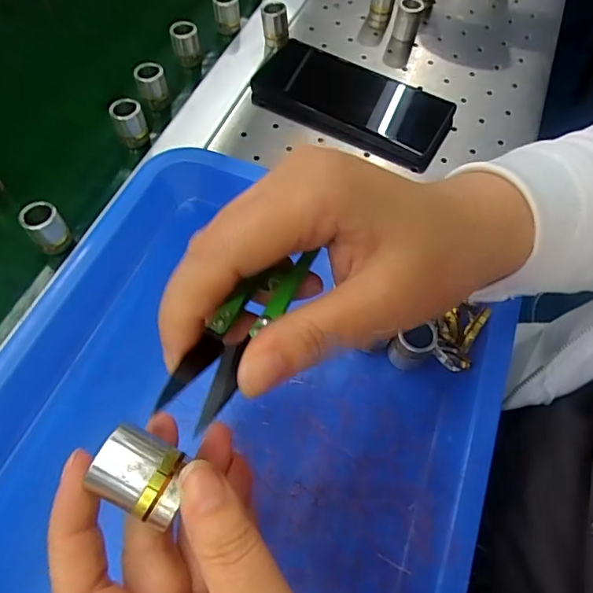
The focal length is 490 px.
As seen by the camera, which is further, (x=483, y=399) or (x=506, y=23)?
(x=506, y=23)

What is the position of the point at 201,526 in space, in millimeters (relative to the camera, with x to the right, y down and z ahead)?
(-27, 66, 142)

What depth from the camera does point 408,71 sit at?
445 millimetres

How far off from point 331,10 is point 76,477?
0.490 metres

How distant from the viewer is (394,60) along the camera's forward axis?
48.2 cm

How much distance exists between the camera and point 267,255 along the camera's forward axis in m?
0.141

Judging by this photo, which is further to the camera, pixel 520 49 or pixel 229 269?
pixel 520 49

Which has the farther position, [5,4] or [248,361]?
[5,4]

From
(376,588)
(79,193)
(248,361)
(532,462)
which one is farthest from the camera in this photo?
(79,193)

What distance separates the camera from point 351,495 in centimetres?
25.2

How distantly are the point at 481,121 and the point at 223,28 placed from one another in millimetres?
257

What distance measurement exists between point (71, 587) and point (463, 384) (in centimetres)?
21.1

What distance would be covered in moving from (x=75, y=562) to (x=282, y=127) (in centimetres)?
34.6

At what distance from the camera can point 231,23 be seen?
18.44 inches

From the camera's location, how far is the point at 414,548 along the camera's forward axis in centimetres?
23.0

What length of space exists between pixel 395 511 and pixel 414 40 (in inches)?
16.62

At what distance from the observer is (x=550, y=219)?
0.205 metres

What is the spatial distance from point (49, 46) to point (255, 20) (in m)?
0.249

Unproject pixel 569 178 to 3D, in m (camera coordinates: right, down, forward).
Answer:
(0.116, -0.050, 0.209)

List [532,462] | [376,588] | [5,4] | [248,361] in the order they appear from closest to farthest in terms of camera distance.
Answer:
[248,361], [376,588], [532,462], [5,4]

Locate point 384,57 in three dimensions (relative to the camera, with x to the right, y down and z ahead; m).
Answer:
(0.087, -0.234, 0.480)

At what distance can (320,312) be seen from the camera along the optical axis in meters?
0.146

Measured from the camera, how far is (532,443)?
0.272 metres
